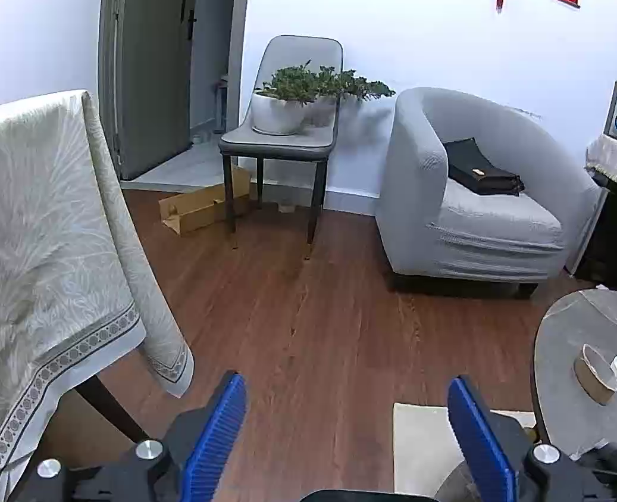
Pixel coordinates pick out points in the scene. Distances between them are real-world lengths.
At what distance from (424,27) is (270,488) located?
5.540 feet

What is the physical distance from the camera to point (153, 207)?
1.73m

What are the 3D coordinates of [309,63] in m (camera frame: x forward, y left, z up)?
(1.336, 0.011, 0.756)

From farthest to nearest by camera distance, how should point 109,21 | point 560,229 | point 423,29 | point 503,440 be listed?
point 109,21 → point 423,29 → point 560,229 → point 503,440

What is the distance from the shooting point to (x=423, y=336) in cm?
105.6

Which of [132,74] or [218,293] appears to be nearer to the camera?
[218,293]

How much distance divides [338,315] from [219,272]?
0.46m

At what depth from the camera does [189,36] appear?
2.24m

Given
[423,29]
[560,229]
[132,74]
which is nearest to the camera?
[560,229]

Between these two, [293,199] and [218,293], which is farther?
[293,199]

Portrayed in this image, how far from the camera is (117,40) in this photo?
5.291ft

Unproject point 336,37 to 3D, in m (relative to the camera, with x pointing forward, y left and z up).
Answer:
(1.391, -0.098, 0.928)

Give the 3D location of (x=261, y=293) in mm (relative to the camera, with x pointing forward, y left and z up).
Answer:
(1196, 156, -138)

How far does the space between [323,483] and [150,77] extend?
2.35 m

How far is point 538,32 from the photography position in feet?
3.84

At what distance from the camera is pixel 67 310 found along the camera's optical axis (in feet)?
1.00

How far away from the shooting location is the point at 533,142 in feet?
3.92

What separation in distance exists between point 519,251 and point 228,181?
105.8 centimetres

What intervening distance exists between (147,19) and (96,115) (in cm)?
210.3

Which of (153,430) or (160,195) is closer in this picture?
(153,430)

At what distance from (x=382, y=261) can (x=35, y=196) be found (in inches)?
50.41

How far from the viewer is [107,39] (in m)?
1.55

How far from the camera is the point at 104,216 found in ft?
1.09
